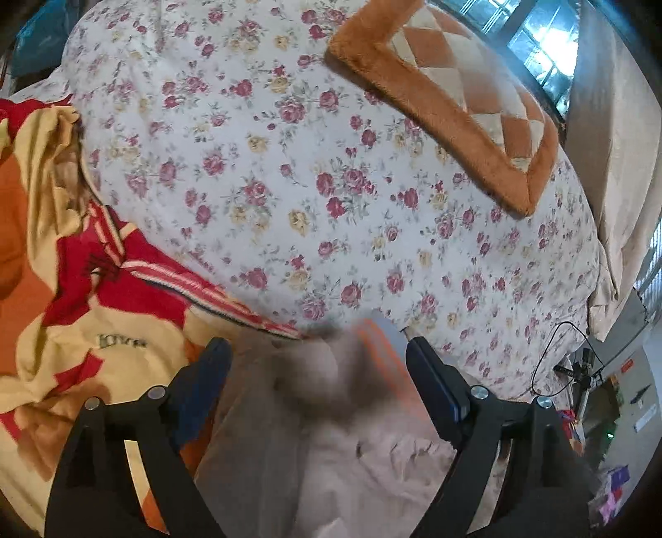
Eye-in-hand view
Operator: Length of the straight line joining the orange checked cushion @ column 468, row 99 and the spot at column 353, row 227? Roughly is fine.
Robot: 24 cm
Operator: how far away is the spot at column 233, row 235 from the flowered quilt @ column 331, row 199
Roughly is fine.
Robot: 12 cm
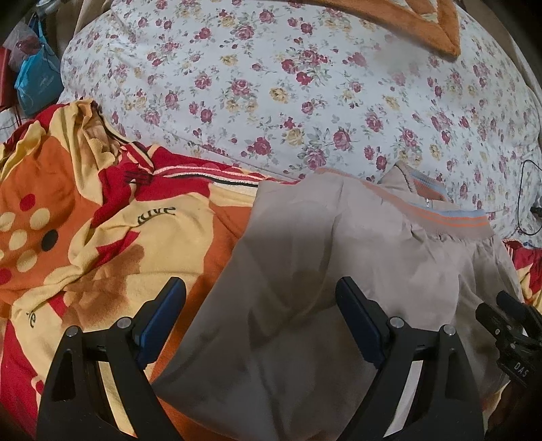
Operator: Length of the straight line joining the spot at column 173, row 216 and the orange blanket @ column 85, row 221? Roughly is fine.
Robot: 13 cm
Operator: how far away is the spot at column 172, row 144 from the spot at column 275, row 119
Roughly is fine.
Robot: 16 cm
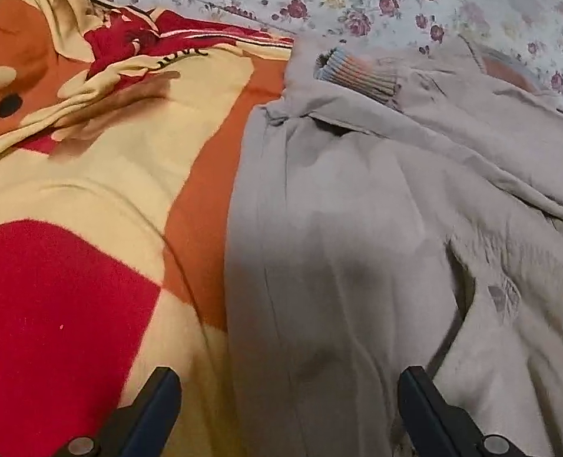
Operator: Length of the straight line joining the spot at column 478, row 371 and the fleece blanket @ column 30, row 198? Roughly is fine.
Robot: 25 cm
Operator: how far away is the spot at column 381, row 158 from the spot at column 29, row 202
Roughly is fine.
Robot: 20 cm
